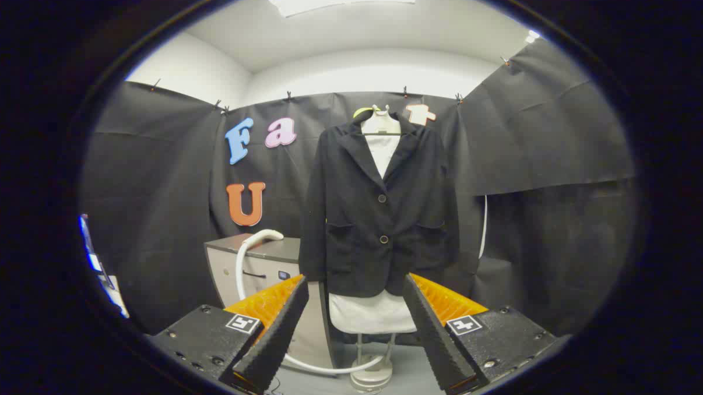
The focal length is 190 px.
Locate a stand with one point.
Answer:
(372,374)

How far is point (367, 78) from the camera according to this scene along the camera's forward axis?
3.956 ft

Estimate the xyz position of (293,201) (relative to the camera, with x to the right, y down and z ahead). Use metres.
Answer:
(-0.337, 0.023, 1.057)

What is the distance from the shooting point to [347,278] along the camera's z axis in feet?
1.643

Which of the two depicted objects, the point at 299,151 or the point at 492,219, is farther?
the point at 299,151

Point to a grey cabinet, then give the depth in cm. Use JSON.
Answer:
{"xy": [256, 265], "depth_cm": 54.8}

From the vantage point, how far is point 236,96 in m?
1.351

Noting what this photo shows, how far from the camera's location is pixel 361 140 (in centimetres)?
59.3

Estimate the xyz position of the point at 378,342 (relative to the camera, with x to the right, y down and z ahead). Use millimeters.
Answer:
(123, 835, 649)

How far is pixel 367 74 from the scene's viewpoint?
1224mm

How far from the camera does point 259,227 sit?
1.055 meters

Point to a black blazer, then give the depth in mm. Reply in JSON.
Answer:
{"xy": [379, 213], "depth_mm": 528}

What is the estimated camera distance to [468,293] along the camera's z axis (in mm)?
843

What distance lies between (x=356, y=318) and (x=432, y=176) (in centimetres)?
60.5

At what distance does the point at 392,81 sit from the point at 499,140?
0.967 m

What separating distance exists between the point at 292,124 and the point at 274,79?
94.4 cm

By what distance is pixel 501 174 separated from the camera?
695 millimetres

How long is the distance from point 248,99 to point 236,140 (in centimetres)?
70.6

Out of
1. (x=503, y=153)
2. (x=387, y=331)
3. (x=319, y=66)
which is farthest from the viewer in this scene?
(x=319, y=66)

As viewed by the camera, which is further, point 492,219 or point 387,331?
point 492,219
